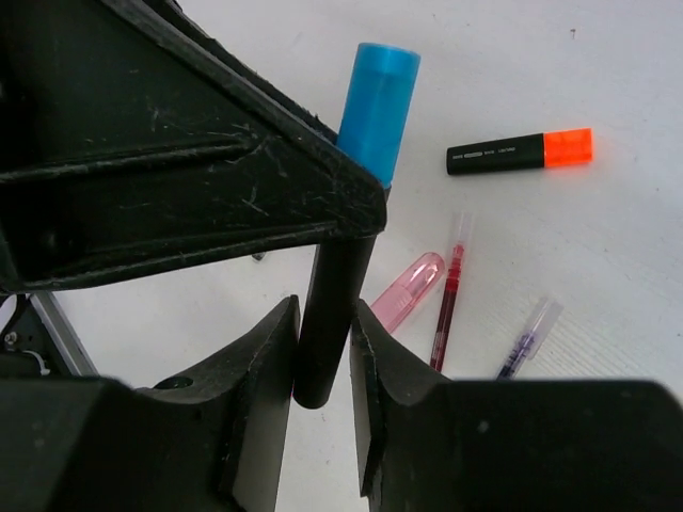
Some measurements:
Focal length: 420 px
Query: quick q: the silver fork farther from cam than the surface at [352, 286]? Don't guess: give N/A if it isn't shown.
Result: N/A
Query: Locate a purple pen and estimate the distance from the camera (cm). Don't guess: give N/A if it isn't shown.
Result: [528, 336], 29.1 cm
